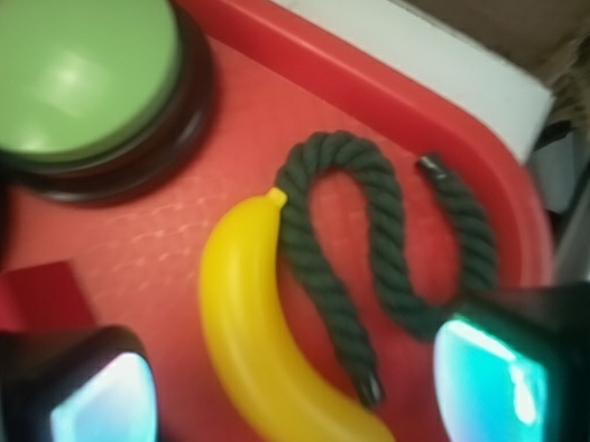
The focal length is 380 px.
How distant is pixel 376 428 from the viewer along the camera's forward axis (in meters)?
0.108

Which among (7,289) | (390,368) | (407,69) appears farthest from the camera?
(407,69)

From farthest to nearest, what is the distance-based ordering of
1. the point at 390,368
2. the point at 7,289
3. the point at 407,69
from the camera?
the point at 407,69, the point at 390,368, the point at 7,289

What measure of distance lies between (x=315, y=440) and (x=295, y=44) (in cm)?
12.4

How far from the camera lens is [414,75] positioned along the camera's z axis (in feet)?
0.485

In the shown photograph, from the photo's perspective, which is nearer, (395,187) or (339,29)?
(395,187)

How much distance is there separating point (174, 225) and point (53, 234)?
43 millimetres

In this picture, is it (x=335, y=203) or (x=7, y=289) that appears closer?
(x=7, y=289)

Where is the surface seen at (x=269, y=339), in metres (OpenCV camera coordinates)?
(-0.007, 0.033, 0.106)

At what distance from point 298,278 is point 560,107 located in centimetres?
13.4

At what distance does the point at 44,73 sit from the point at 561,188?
0.186m

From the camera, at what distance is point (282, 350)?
107mm

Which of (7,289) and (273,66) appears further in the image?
(273,66)

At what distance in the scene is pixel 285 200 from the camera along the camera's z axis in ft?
0.405

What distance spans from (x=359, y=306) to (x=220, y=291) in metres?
0.049

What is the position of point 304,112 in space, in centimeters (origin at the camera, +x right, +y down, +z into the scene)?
(0.3, -4.0, 13.9)

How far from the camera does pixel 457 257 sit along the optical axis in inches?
5.25

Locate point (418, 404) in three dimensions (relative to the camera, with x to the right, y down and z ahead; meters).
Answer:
(0.041, 0.061, 0.124)

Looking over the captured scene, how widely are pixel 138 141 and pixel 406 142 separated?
0.091m

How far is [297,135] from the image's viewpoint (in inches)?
5.41

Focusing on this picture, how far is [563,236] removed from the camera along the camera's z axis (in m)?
0.139

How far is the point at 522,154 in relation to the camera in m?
0.145

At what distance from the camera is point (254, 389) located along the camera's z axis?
0.102 meters
